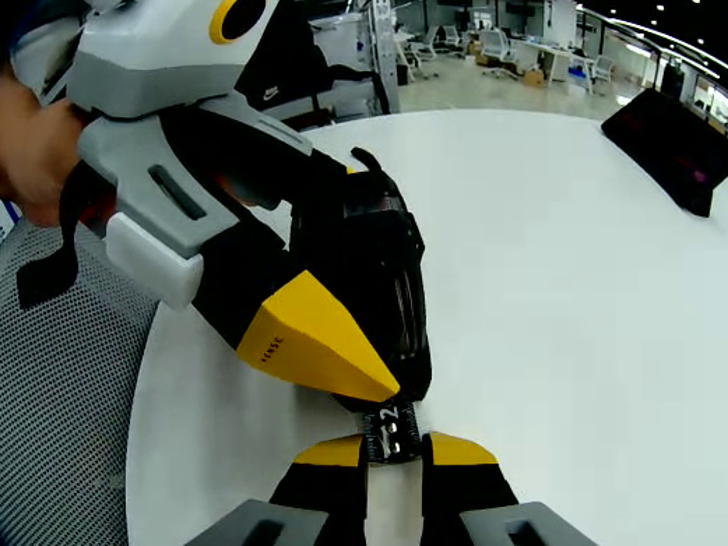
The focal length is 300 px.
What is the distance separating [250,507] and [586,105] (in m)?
3.852

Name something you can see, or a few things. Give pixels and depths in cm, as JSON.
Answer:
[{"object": "blade", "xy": [390, 425], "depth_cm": 10.7}]

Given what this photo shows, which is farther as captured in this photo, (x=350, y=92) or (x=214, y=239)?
(x=350, y=92)

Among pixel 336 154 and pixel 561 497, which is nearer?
pixel 561 497

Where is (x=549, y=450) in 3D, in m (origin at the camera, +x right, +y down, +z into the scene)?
(0.086, 0.084, 0.100)

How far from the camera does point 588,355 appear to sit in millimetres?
125

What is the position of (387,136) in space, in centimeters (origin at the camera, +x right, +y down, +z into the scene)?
(2.6, -16.9, 33.7)

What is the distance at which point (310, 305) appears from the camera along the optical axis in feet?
0.281

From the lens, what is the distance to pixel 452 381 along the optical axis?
13.6 cm

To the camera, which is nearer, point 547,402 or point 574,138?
point 547,402

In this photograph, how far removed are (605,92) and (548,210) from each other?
4.801m

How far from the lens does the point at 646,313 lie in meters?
0.129

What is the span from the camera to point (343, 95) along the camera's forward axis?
33.36 inches

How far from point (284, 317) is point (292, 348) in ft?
0.034

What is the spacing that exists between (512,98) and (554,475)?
3.233m

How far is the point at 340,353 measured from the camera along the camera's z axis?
0.085m

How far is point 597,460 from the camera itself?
8.8 cm

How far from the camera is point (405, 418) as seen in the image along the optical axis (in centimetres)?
10.9
